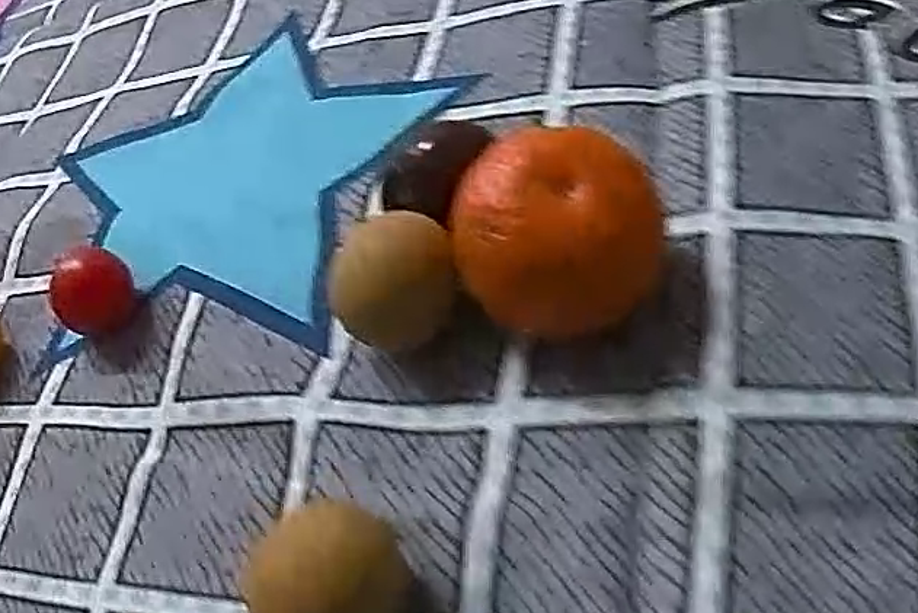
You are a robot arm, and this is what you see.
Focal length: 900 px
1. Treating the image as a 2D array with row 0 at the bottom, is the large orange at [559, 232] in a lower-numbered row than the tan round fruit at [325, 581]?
no
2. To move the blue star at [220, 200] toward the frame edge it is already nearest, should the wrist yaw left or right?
right
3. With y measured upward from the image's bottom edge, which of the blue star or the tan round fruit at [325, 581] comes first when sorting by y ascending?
the tan round fruit
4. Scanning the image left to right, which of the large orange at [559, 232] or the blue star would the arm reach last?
the large orange
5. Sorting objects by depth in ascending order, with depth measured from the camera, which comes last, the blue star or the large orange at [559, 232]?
the blue star
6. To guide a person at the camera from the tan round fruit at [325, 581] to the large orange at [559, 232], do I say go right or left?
right
